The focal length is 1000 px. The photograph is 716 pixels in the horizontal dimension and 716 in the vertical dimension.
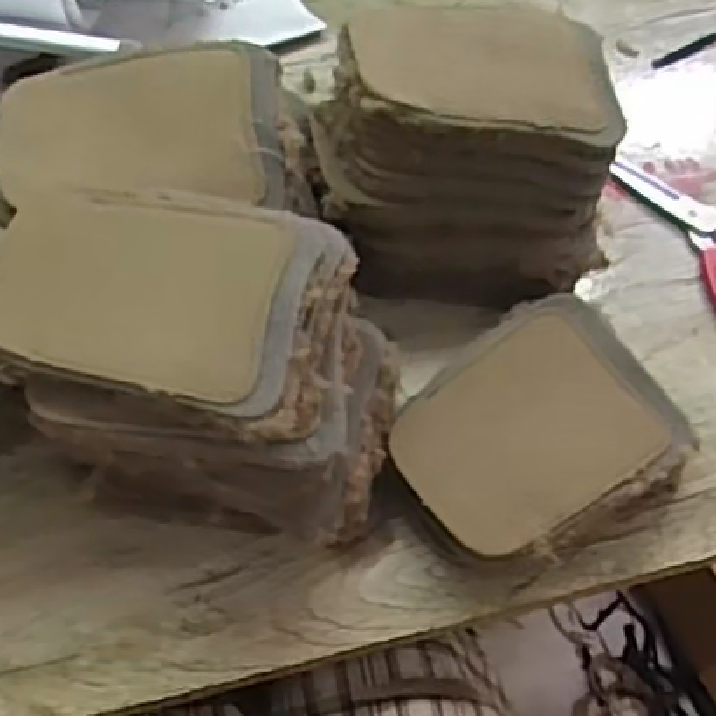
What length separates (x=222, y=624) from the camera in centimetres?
43.1

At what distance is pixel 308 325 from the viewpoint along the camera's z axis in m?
0.390

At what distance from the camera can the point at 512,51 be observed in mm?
472

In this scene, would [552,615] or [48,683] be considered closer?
[48,683]

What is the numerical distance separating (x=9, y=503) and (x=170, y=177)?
0.535 feet

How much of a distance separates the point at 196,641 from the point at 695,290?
0.321 m

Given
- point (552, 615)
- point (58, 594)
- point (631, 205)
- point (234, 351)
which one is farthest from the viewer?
point (552, 615)

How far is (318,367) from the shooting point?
0.394m

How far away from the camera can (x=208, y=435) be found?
0.374 meters

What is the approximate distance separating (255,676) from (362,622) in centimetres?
5.1

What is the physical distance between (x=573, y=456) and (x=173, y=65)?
0.847 ft

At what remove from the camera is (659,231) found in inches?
22.01

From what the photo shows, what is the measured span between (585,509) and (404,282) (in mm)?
144

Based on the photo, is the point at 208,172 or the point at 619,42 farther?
the point at 619,42

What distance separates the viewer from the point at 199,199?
42.2 cm

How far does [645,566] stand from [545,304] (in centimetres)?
13.2

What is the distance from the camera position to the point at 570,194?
1.558 feet

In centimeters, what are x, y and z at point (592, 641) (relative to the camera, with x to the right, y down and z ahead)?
(23.2, 28.1, 98.4)

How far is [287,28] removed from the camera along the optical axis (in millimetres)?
621

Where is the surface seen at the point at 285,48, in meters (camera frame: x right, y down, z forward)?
(-0.044, -0.190, 0.613)

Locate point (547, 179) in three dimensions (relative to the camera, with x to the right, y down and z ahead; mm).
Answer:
(88, -83, 466)

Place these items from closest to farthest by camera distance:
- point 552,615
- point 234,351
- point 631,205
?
point 234,351 < point 631,205 < point 552,615
